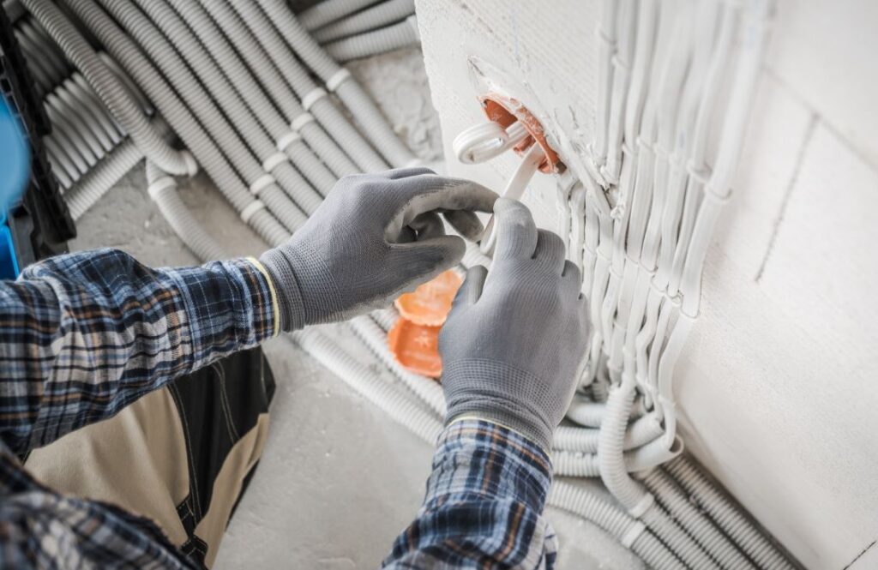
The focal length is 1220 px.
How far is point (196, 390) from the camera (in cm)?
120.8
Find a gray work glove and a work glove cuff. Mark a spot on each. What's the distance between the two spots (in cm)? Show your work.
Gray work glove: pixel (516, 332), depth ≈ 96.8 cm
Work glove cuff: pixel (496, 398), depth ≈ 95.4 cm
Offset across the image ≈ 5.4 cm
Depth offset = 96.8 − 95.4 = 1.4 cm
Straight-line distance = √(offset across the image² + depth offset²) = √(5.4² + 1.4²) = 5.6 cm
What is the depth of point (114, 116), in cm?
143.6
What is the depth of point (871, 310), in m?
0.807
